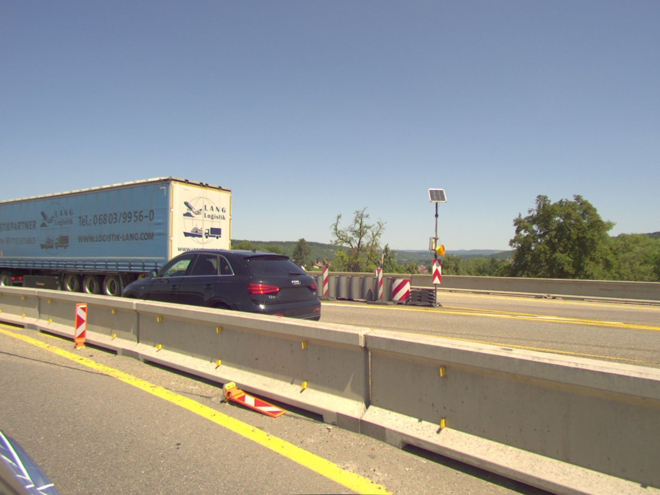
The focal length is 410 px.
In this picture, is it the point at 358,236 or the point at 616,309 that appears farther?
the point at 358,236

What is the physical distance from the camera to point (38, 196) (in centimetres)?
1690

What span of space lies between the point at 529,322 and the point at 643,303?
886 centimetres

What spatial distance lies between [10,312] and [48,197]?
9162 mm

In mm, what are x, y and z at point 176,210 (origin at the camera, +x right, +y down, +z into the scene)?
(-4669, -1101, 12628)

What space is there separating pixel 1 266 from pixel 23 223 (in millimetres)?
2825

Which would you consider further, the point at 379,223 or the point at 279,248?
the point at 379,223

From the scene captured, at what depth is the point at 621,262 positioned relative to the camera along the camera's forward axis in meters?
49.0

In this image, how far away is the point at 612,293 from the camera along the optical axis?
1547 centimetres

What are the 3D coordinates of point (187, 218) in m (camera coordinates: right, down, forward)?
(-4.40, -0.86, 12.82)

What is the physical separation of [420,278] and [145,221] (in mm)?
13947

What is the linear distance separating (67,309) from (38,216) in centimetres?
1211

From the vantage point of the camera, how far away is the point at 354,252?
184 ft

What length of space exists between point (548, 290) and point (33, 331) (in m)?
17.5

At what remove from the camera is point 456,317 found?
10.2 meters

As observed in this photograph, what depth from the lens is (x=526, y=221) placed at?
5093cm

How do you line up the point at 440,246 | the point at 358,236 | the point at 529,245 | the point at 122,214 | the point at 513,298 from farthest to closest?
the point at 358,236 > the point at 529,245 > the point at 513,298 > the point at 122,214 > the point at 440,246

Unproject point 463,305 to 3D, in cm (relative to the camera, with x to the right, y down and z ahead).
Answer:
(454, 190, 1391)

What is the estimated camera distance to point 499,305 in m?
14.3

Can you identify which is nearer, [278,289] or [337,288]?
[278,289]

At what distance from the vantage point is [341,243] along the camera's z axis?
55.6 meters

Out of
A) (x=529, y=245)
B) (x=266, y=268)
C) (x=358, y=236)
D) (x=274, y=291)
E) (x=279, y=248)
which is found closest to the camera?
(x=274, y=291)

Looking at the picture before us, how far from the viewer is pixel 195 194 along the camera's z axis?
516 inches
